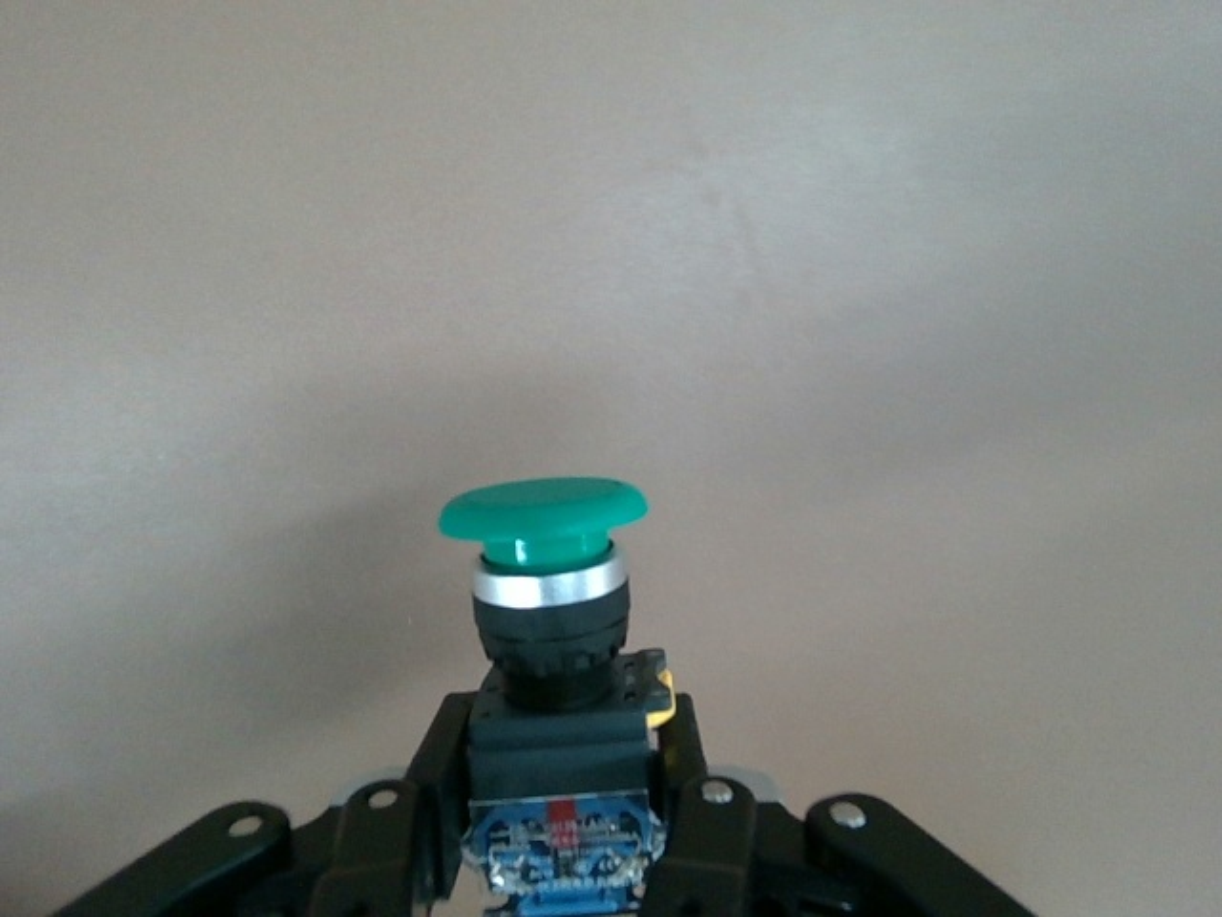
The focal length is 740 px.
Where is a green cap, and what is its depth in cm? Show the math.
Location: (545, 524)
Opposite edges: (440, 526), (619, 526)
Apparent size = 619 - 440 = 179 px
True size: about 3.5 cm
Depth = focal length * true size / apparent size = 740 * 3.5 / 179 = 14.5 cm
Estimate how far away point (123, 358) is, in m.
0.30
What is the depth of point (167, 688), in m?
0.33
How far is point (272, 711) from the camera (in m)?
0.34
